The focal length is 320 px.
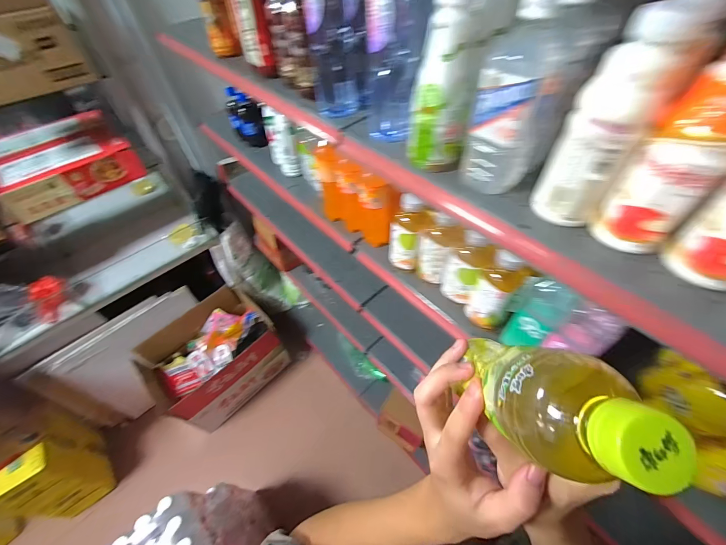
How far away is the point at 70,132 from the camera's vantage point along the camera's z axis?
1309 millimetres

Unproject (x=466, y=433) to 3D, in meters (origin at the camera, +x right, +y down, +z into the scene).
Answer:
(0.076, 0.117, 0.231)

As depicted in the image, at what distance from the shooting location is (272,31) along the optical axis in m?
0.596

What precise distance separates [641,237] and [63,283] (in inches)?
70.11

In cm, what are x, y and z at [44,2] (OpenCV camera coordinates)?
(-91.6, -77.6, 90.8)

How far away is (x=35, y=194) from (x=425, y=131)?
1.370m

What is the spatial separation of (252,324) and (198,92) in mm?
1014

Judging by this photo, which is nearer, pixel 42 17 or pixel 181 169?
pixel 42 17

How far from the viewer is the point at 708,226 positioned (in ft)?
0.949

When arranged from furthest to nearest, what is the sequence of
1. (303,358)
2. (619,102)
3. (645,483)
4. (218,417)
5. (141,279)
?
1. (303,358)
2. (218,417)
3. (141,279)
4. (619,102)
5. (645,483)

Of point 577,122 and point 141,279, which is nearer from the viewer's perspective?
point 577,122

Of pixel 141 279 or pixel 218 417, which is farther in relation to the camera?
pixel 218 417

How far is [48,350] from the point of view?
1.239 m

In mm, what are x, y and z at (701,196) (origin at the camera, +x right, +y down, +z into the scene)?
(304, -69, 284)

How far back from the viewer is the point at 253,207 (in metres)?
1.361

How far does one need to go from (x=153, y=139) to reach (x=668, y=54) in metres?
1.578

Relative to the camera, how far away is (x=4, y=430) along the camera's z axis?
47.33 inches

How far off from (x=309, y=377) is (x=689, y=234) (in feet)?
5.831

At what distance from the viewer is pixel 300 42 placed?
52.6 centimetres

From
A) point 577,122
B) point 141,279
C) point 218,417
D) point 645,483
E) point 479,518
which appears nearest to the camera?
point 645,483

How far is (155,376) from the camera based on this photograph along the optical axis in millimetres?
1589

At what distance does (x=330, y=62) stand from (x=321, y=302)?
1034 mm

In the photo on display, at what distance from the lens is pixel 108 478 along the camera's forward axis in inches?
58.34
